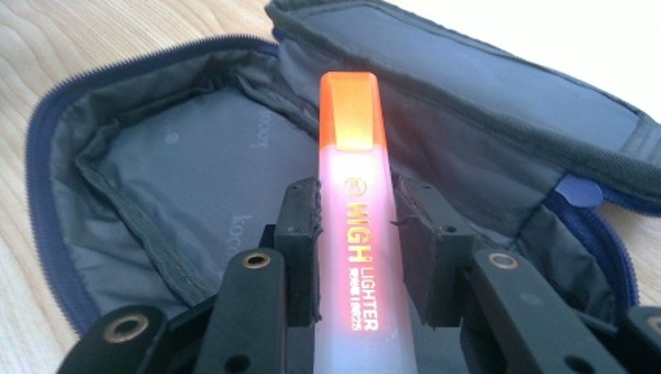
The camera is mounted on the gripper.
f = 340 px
Which is farther away in this picture, the orange highlighter seen at (354, 203) or pixel (27, 359)?
Pixel (27, 359)
Which is farther away in this picture, pixel (519, 259) or pixel (70, 74)?
Pixel (70, 74)
Which is farther away in this picture, pixel (74, 236) or pixel (429, 81)?
Pixel (429, 81)
In three-dimensional space, how far apart are the orange highlighter seen at (354, 203) and pixel (74, 236)? A rough figure will do.
Around 10 cm
What's the z-distance of pixel (552, 201) from the camera? A rough figure will do.
Around 12 cm
Please tell me the depth of pixel (169, 236) as seen from the camera. A rough figure will do.
Around 14 cm
